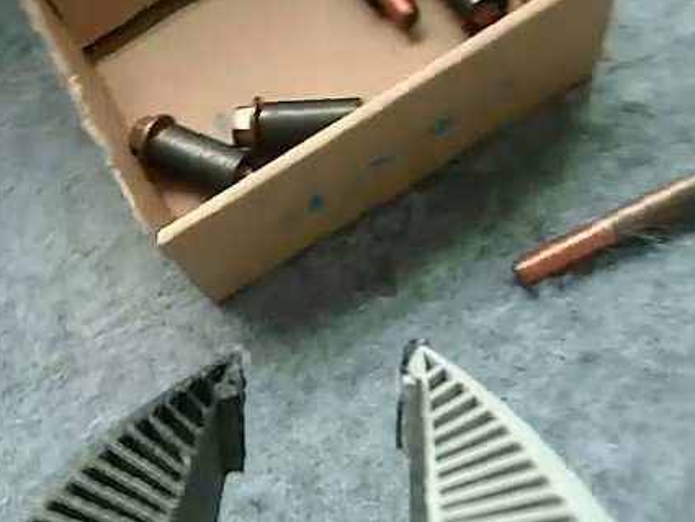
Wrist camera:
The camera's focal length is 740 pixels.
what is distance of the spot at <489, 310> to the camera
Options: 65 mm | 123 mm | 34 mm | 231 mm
231 mm
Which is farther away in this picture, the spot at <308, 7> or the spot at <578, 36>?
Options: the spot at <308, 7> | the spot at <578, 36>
the spot at <308, 7>
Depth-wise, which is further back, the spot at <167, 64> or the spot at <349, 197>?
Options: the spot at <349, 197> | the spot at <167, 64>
the spot at <167, 64>
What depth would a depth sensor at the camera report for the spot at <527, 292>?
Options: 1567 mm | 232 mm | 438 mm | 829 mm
232 mm
